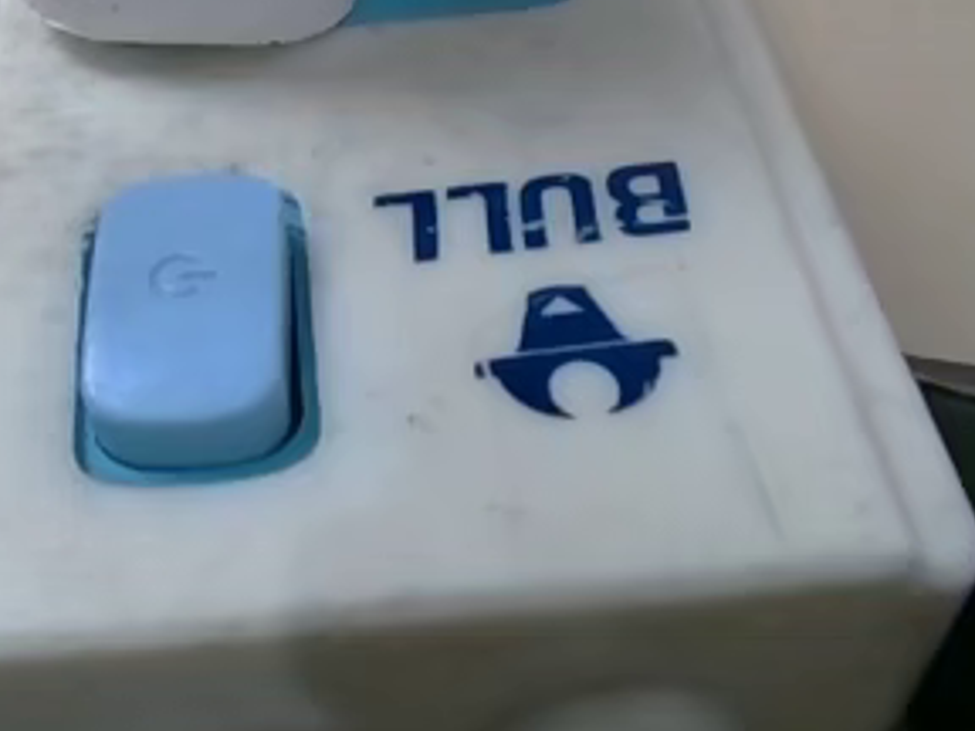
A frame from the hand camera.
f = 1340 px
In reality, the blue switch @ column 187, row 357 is 0.01 metres wide.
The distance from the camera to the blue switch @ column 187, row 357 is 0.07 metres.
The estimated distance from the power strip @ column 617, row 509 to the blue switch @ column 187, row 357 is 0.02 metres.
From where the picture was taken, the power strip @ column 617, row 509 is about 0.06 metres away.
